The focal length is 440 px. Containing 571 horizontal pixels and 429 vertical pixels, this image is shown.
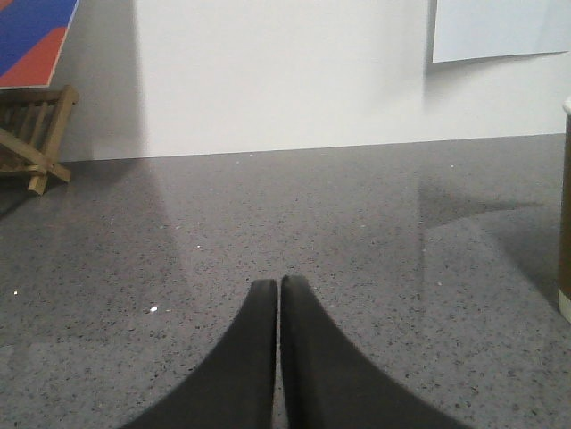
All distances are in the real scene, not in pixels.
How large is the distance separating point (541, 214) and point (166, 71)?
1.674ft

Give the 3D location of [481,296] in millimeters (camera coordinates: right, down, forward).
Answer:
(137, 69, 294)

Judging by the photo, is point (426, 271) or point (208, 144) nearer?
point (426, 271)

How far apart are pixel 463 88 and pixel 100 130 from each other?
1.784 ft

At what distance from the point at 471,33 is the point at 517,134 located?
0.175m

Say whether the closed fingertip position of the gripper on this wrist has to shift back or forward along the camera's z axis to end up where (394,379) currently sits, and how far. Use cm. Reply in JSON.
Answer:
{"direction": "forward", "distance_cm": 11.2}

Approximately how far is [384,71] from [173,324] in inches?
18.78

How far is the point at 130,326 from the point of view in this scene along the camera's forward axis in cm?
28.9

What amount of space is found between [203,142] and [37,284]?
37.6 cm

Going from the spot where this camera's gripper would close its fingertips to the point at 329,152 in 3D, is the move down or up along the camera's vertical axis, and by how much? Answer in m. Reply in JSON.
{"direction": "up", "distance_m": 0.086}

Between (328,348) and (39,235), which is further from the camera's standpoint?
(39,235)

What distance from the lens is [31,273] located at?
365 mm

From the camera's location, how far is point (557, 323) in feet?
0.863

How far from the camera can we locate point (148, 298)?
1.042ft

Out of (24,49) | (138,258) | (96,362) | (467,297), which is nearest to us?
(96,362)

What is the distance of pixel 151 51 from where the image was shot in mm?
640

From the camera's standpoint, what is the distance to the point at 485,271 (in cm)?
32.2

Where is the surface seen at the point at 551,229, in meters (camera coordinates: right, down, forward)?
(0.233, 0.031, 0.373)

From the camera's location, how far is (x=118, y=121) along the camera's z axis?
0.684 meters

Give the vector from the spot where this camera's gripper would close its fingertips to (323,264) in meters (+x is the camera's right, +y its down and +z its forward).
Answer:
(0.038, 0.026, 0.225)

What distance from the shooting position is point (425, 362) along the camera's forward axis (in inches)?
9.52

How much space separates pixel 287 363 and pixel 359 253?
0.875 ft

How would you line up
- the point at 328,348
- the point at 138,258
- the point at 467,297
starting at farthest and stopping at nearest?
the point at 138,258, the point at 467,297, the point at 328,348

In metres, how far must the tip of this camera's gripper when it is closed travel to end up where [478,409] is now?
0.152

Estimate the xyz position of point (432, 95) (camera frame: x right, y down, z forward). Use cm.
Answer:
(22.5, -13.9, 63.1)

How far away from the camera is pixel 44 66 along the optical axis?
42.4 centimetres

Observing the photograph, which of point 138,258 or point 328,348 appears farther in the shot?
point 138,258
